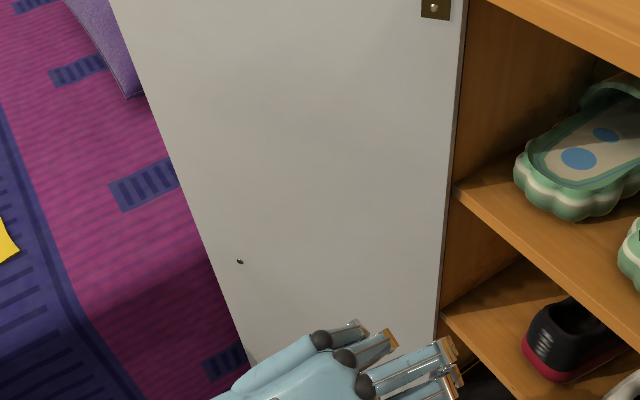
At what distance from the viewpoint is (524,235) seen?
18.09 inches

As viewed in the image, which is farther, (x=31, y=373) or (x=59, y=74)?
(x=59, y=74)

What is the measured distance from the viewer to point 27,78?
1.201m

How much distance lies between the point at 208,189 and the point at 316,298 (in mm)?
200

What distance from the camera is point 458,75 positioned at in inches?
16.38

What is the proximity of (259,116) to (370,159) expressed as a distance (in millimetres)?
113

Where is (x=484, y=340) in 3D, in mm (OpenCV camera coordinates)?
(180, 154, 624)

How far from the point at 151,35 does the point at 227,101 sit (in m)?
0.089

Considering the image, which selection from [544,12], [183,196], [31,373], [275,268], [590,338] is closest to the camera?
[544,12]

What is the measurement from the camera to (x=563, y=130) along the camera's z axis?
1.628 ft

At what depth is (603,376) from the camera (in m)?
0.583

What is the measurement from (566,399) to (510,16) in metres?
0.384

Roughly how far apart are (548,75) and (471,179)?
0.109 metres

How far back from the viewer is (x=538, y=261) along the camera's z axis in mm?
450

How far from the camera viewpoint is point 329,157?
53.2 centimetres

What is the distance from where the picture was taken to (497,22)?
1.346 feet

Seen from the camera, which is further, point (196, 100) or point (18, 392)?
point (18, 392)

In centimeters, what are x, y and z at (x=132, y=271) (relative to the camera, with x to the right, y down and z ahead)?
(-26.9, 10.3, 81.7)

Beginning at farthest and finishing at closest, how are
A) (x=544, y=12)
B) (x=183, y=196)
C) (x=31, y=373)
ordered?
(x=183, y=196), (x=31, y=373), (x=544, y=12)

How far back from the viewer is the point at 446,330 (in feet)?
2.311

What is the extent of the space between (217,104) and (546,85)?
11.83 inches

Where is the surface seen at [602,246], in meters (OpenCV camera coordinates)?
(0.221, 0.036, 0.445)
